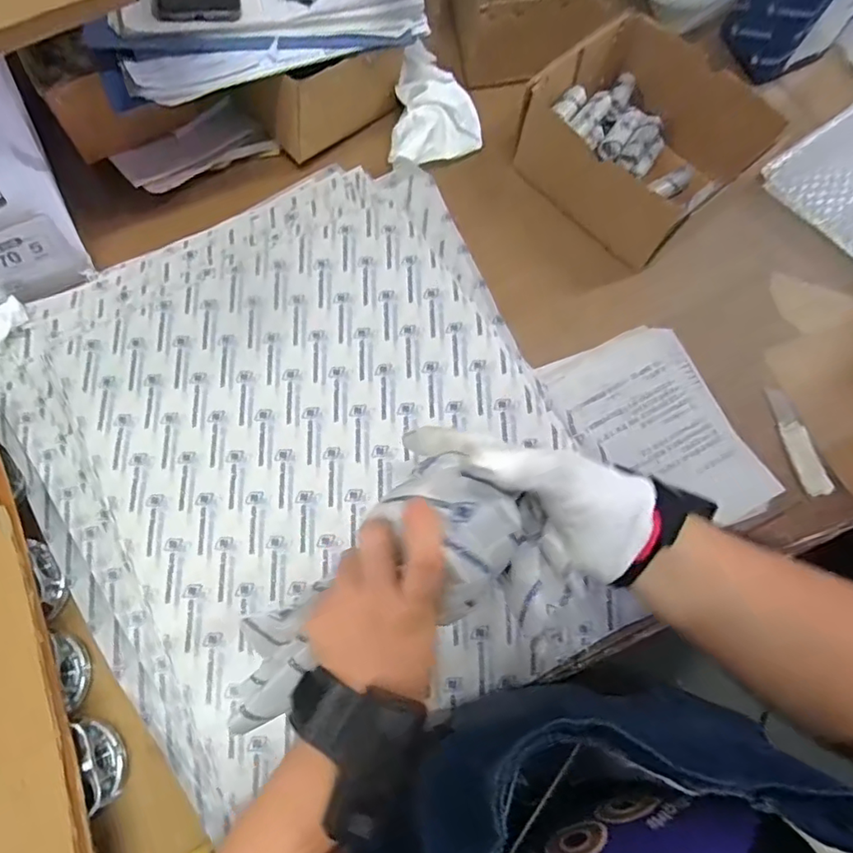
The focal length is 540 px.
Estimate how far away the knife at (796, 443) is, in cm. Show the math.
Edge pixels: (769, 388), (823, 496)
True span parallel to the image plane ≈ 11.6 cm
Span in pixels = sqrt((823 - 769)^2 + (496 - 388)^2) = 121 px
Distance from the camera = focal length * true span / span in pixels = 540 * 11.6 / 121 = 51.8 cm
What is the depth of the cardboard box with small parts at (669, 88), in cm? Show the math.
Edge pixels: (557, 57), (709, 196)
True span parallel to the image plane ≈ 21.4 cm
Span in pixels = sqrt((709 - 557)^2 + (196 - 57)^2) = 206 px
Distance from the camera = focal length * true span / span in pixels = 540 * 21.4 / 206 = 56.1 cm
